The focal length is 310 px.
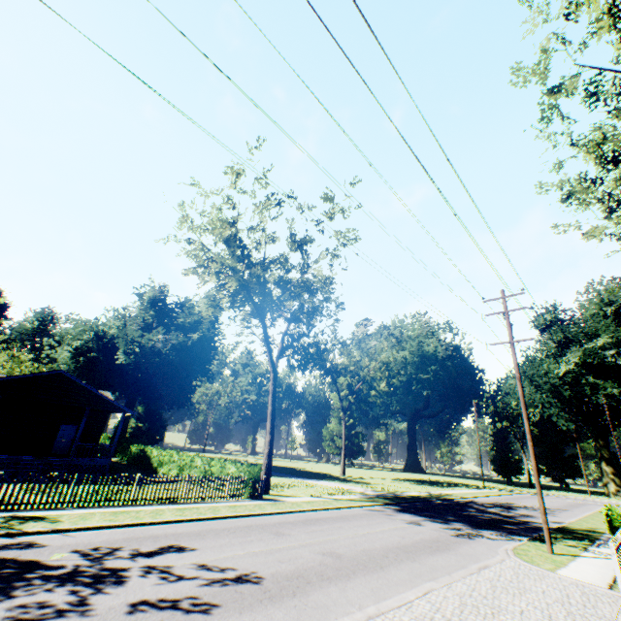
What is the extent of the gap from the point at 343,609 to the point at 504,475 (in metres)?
78.0

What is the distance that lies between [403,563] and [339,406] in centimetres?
6734

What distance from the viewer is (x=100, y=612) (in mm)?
5758

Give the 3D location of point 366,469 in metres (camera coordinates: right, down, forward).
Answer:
(12.32, 35.03, 68.56)

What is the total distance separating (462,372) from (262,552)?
69.2 metres

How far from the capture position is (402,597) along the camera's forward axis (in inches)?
296

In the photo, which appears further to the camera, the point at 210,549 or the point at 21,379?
the point at 21,379

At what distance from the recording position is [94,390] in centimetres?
2311

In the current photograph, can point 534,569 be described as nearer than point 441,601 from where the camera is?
No

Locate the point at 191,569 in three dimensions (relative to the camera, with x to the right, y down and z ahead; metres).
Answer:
(-3.07, 6.69, 8.03)

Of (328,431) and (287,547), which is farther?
(328,431)

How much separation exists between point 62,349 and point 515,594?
48965 mm

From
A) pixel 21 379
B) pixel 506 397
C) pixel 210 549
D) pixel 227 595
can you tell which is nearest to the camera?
pixel 227 595

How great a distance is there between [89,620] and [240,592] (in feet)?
9.55

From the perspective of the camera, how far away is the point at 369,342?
7788 centimetres

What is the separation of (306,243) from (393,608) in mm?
18991

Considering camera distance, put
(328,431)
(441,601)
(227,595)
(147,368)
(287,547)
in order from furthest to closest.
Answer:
(328,431) > (147,368) > (287,547) > (441,601) > (227,595)

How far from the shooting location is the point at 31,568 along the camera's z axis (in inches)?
287

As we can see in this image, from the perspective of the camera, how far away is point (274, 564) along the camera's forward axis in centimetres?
887

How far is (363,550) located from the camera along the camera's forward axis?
10.9 meters

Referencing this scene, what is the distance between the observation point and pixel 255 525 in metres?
13.0

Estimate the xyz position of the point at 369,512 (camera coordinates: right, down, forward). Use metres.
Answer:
(3.42, 11.80, 18.11)

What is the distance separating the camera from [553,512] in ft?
83.8
